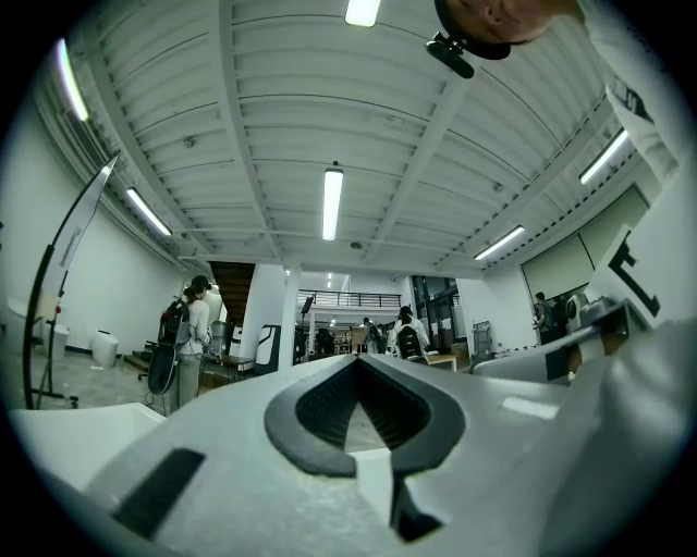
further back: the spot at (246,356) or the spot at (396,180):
The spot at (246,356).
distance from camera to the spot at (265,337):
2.97 m.
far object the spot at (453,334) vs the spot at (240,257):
The spot at (453,334).
